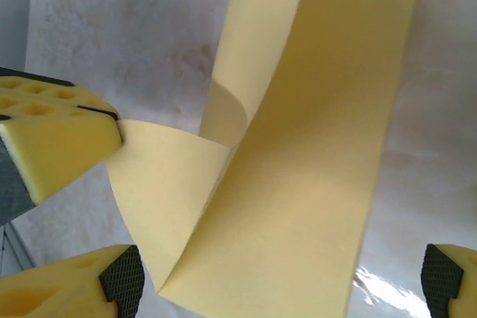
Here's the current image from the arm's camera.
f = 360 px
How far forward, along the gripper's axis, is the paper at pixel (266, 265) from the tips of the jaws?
58 millimetres.
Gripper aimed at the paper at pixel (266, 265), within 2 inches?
Nope.
